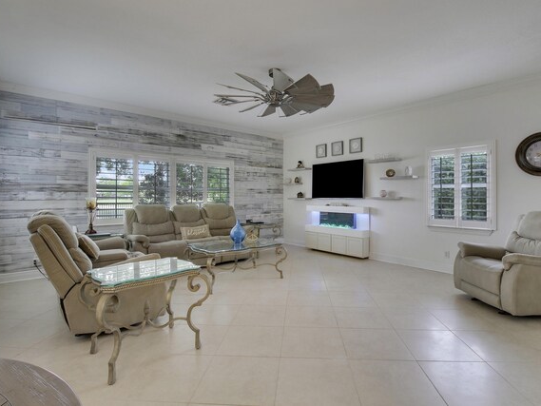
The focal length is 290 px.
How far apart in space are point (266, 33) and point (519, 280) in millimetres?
3564

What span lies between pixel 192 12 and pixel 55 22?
137 cm

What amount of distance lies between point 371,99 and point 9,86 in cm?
556

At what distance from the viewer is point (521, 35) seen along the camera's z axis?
9.31ft

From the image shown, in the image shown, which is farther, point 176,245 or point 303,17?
point 176,245

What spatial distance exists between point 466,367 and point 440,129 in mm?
3872

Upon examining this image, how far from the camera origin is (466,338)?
2493 millimetres

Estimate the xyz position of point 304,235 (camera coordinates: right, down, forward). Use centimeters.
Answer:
(86, 80, 716)

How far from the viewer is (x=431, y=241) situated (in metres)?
4.84

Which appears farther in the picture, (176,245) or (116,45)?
(176,245)

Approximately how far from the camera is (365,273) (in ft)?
15.3

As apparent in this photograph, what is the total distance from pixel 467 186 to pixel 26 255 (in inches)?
272

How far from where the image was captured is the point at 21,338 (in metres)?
2.65

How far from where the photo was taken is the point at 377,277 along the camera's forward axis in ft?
14.6

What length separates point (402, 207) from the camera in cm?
524

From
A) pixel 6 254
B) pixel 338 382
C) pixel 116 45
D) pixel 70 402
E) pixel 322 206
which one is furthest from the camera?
pixel 322 206

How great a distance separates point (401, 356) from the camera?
7.33ft

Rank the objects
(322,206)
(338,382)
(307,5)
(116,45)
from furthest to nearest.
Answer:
(322,206) → (116,45) → (307,5) → (338,382)

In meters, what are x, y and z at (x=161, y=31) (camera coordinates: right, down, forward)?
(-1.10, -1.73, 2.97)

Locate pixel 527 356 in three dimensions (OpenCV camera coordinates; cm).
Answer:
(203, 121, 220)

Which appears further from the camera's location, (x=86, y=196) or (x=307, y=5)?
(x=86, y=196)

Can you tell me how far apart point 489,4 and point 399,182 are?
3.22 metres

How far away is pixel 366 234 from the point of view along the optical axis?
5.66 m
